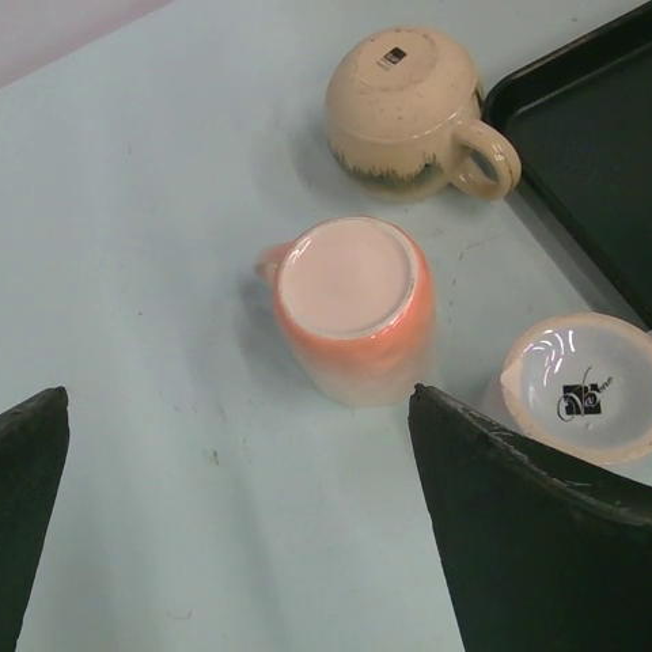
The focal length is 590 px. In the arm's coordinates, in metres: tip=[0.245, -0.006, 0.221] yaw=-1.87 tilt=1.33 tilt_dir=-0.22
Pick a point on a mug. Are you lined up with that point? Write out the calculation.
Mug: at (347, 277)
Spot straight below the gripper: (362, 514)
Error right in the image ~ 0.015 m (as if seen from straight overhead; perspective puts the point's pixel left of the landing spot)
Error up in the image ~ 0.104 m
Image right, in the arm's axes = (cos(yaw), sin(yaw)) = (cos(-1.87), sin(-1.87)) = (-0.295, -0.956)
Image up, in the arm's axes = (-sin(yaw), cos(yaw)) = (0.956, -0.295)
Move = error right * image right + error up * image up = 0.015 * (-0.295, -0.956) + 0.104 * (0.956, -0.295) = (0.095, -0.045) m
Target = tip + move = (0.245, -0.006) + (0.095, -0.045) = (0.340, -0.051) m
Length of the move = sqrt(0.095**2 + (-0.045)**2) = 0.105 m
Lined up (within 0.02 m)? 0.105 >= 0.02, so no
